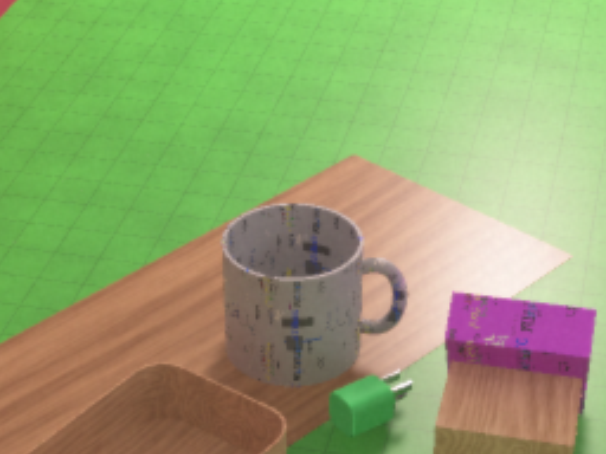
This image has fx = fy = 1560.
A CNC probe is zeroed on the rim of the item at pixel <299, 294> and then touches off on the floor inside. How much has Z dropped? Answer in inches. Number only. 3.1
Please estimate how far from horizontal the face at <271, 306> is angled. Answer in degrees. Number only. 90
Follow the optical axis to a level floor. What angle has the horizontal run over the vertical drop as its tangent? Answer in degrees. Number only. 57
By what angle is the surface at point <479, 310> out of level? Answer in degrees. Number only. 32
